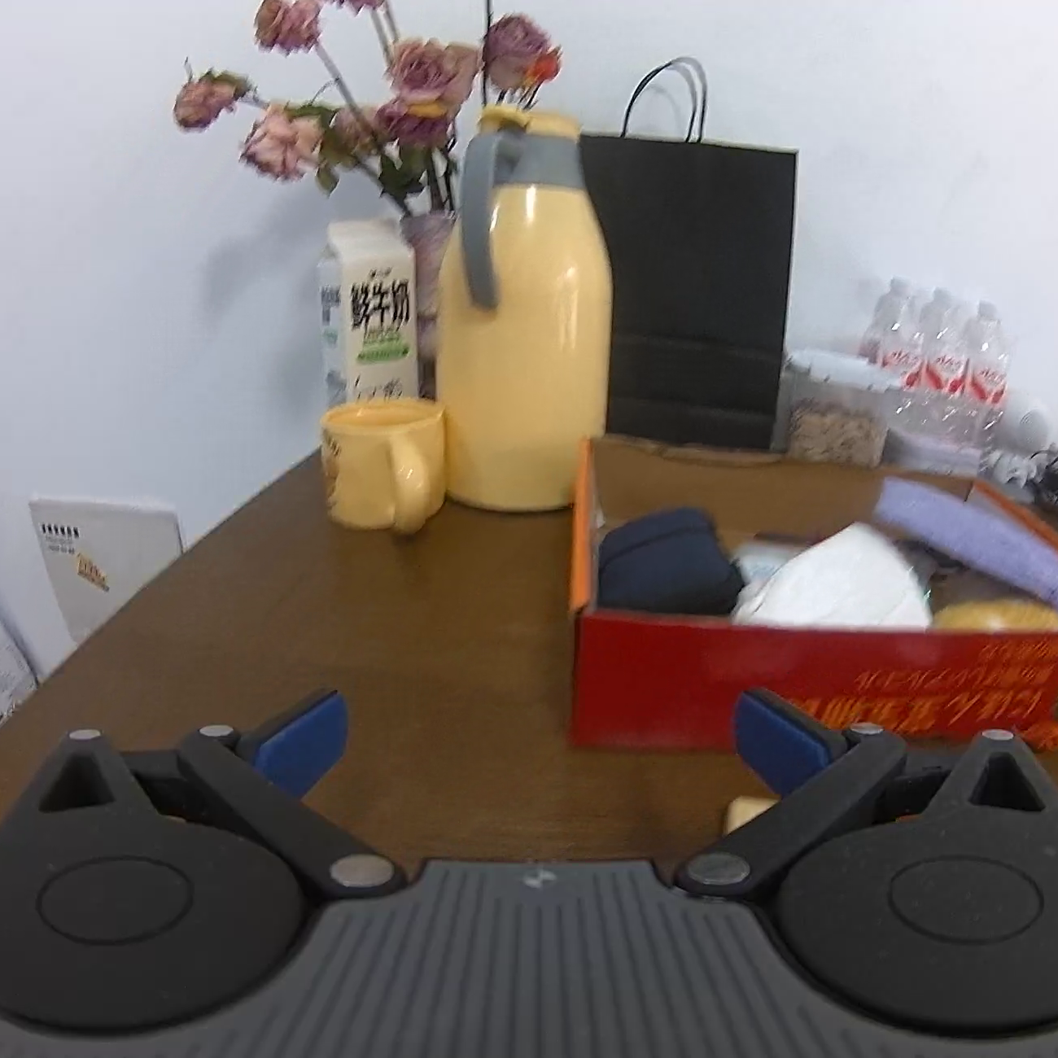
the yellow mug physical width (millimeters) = 92
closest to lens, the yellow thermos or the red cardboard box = red cardboard box
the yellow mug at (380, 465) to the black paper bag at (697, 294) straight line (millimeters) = 331
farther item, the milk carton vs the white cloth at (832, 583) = milk carton
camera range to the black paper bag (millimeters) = 520
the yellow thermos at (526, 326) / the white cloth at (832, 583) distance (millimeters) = 273
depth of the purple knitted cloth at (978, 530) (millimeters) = 278
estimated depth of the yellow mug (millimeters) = 411
